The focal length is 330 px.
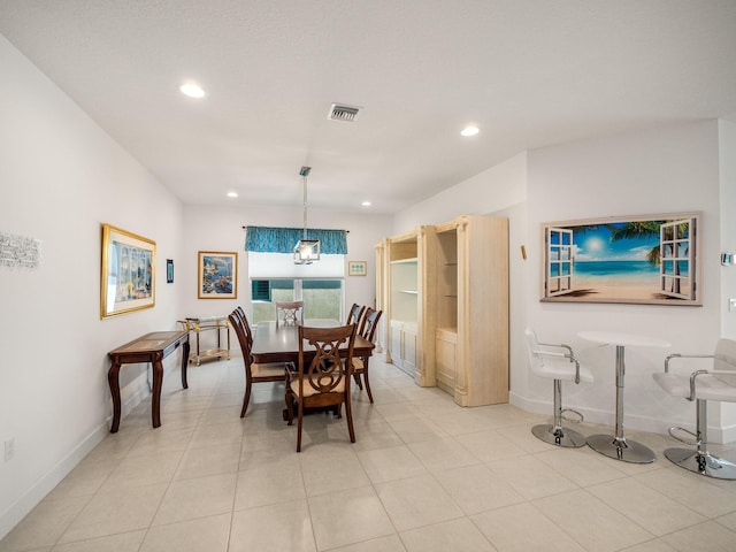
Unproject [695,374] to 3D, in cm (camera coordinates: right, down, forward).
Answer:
(227, 68, 226)

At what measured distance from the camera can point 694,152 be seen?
2.75 m

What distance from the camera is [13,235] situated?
5.96 ft

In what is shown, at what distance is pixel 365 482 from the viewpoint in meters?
2.18

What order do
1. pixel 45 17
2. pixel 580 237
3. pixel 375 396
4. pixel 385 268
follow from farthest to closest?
1. pixel 385 268
2. pixel 375 396
3. pixel 580 237
4. pixel 45 17

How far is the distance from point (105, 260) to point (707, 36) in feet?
14.4

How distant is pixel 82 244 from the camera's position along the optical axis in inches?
98.7

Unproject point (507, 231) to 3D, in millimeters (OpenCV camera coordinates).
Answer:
(1563, -495, 3650)

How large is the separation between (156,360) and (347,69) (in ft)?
9.41

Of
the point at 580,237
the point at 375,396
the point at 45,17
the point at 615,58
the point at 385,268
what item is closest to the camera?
the point at 45,17

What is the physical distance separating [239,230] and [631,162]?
5414 millimetres

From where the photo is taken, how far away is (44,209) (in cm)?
208

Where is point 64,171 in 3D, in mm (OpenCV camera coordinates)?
(-2119, -728, 2281)

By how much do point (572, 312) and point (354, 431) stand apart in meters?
2.36

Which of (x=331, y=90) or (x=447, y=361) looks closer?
(x=331, y=90)

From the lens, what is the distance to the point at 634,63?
6.53 ft

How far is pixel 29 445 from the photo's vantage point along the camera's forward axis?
1.93 metres

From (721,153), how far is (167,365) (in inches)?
256

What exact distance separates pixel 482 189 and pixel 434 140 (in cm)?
122

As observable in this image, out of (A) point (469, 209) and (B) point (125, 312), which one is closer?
(B) point (125, 312)

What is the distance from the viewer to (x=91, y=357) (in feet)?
8.59

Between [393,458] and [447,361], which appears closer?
[393,458]

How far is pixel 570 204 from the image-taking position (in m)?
3.17
